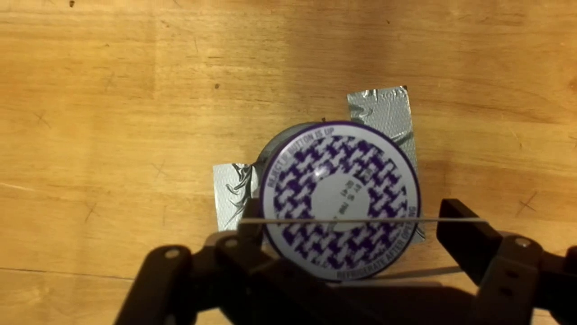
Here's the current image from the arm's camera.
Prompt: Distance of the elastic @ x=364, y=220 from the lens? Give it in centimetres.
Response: 14.5 cm

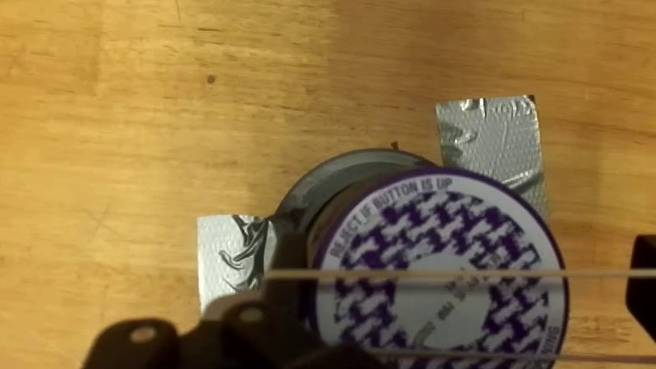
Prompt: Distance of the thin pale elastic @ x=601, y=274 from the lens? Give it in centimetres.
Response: 27.7 cm

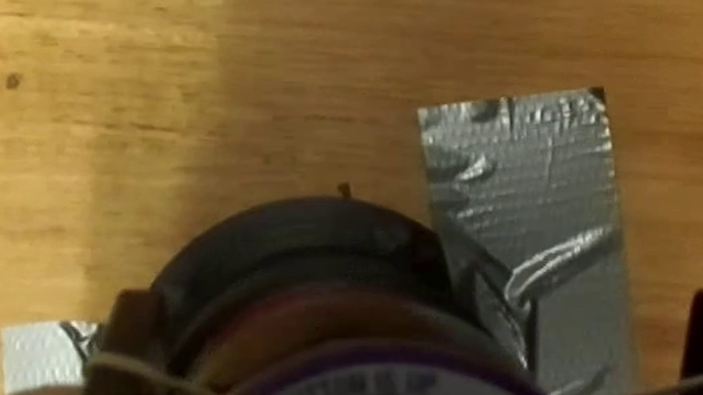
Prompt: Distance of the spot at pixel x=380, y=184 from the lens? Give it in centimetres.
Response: 25.8 cm

